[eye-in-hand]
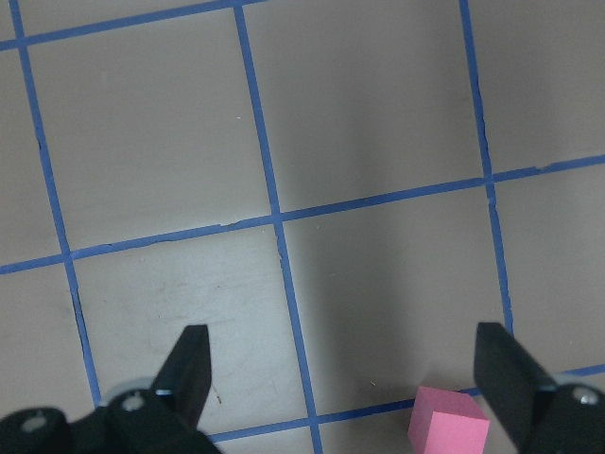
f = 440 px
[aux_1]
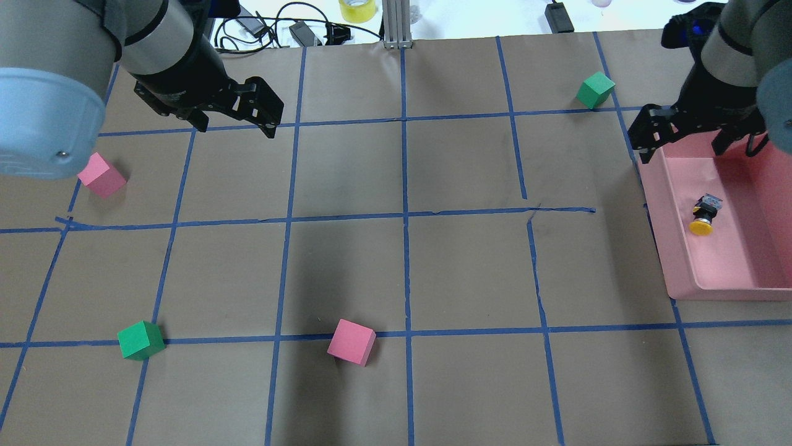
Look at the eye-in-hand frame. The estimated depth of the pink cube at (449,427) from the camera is 17.6 inches.
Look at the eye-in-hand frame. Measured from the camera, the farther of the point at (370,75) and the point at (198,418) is the point at (370,75).
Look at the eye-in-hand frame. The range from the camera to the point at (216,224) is 19.3 inches.
